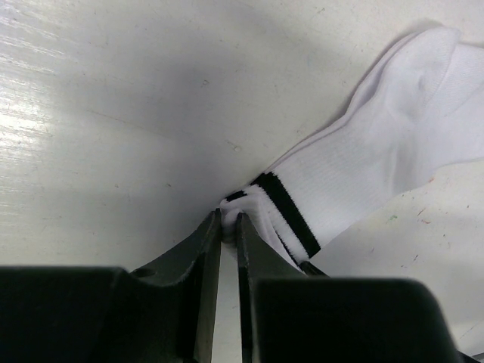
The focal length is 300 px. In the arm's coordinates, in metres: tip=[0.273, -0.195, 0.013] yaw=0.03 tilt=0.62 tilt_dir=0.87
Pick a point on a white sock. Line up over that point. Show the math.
White sock: at (412, 121)
Spot straight below the gripper: (228, 217)
Gap right in the image: about 0.118 m
Gap up in the image: about 0.038 m
Image right, in the arm's axes = (cos(yaw), sin(yaw)) = (cos(0.03), sin(0.03)) = (1.000, 0.030)
Image up, in the arm's axes = (-sin(yaw), cos(yaw)) = (-0.030, 1.000)
Move = gap right * image right + gap up * image up = 0.118 * (1.000, 0.030) + 0.038 * (-0.030, 1.000) = (0.117, 0.042) m
Goal = tip + move = (0.273, -0.195) + (0.117, 0.042) = (0.390, -0.153) m
Length of the move = sqrt(0.117^2 + 0.042^2) = 0.124 m
Lined up before the move (within 0.02 m)? 0.124 >= 0.02, so no
